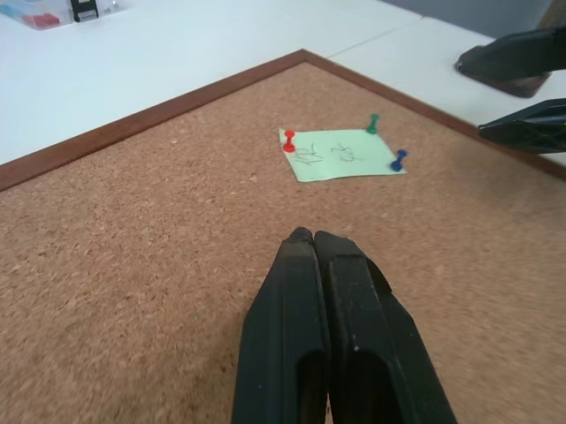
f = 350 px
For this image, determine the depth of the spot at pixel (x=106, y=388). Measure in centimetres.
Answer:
Estimated at 11.8 centimetres.
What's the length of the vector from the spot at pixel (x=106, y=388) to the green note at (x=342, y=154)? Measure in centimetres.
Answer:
I get 17.9 centimetres.
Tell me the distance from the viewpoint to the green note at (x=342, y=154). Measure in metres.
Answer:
Roughly 0.229 metres.
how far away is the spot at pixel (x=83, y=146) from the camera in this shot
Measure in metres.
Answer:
Approximately 0.200 metres.
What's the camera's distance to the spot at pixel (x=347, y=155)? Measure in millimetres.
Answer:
I'd say 229 millimetres.
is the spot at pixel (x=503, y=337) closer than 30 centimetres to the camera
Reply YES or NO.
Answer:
YES
